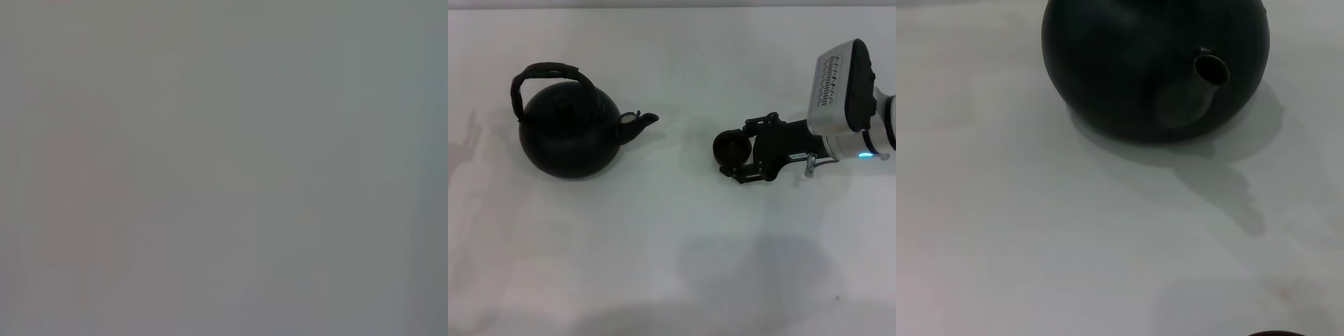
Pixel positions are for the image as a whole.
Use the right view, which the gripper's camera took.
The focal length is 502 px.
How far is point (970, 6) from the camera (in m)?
0.415
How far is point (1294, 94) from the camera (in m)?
0.346
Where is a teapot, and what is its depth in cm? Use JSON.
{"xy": [1154, 44], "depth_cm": 23.8}
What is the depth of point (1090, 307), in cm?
21.7
